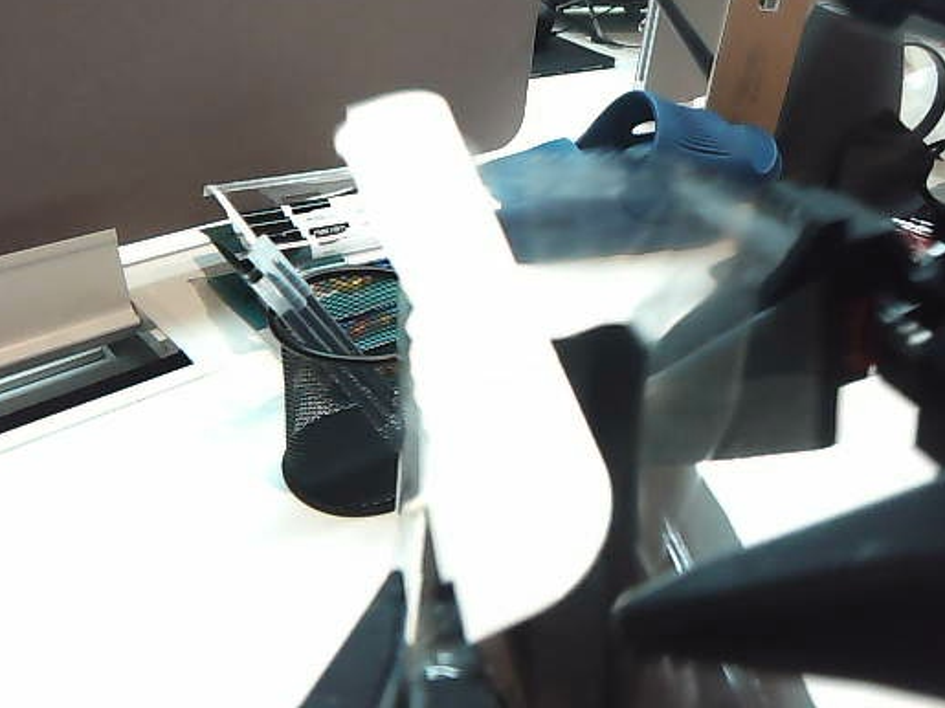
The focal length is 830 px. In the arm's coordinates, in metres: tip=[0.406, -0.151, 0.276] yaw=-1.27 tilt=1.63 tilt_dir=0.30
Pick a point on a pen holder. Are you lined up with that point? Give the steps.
Pen holder: pixel (338, 395)
Going straight down, the gripper lands at: (416, 603)
Error right in the image: about -0.077 m
Error up in the image: about 0.300 m
Image right, in the arm's axes = (cos(yaw), sin(yaw)) = (cos(-1.27), sin(-1.27)) = (0.296, -0.955)
Image up, in the arm's axes = (-sin(yaw), cos(yaw)) = (0.955, 0.296)
Move = error right * image right + error up * image up = -0.077 * (0.296, -0.955) + 0.300 * (0.955, 0.296) = (0.264, 0.162) m
Target = tip + move = (0.406, -0.151) + (0.264, 0.162) = (0.670, 0.011) m
Length of the move = sqrt(0.264^2 + 0.162^2) = 0.310 m
Lined up (within 0.02 m)? 0.310 >= 0.02, so no
